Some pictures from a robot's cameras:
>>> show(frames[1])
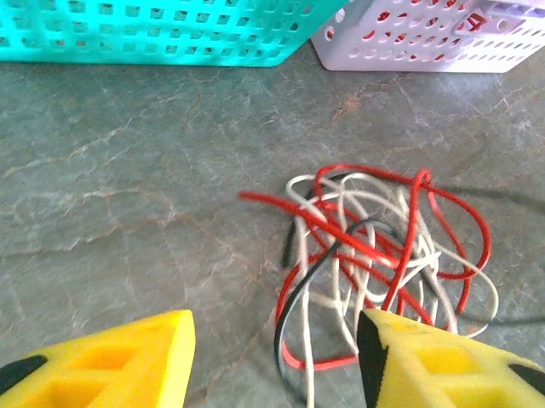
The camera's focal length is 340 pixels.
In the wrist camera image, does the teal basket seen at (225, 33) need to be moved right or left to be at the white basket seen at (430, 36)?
Right
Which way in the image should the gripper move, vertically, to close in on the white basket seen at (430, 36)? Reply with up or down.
Up
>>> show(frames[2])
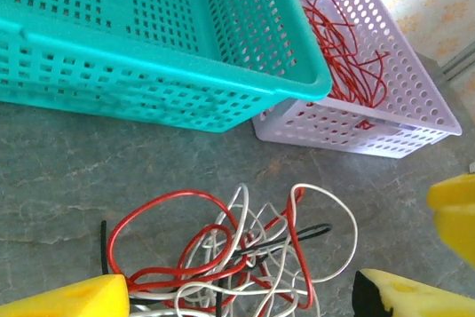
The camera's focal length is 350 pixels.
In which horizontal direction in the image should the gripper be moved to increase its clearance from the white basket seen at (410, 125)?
Left
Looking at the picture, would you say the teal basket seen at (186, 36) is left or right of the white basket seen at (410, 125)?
Left
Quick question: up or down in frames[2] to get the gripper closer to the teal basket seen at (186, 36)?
Up
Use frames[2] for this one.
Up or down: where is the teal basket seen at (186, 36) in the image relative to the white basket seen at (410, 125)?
Up
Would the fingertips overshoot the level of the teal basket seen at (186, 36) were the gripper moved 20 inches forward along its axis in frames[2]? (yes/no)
Yes
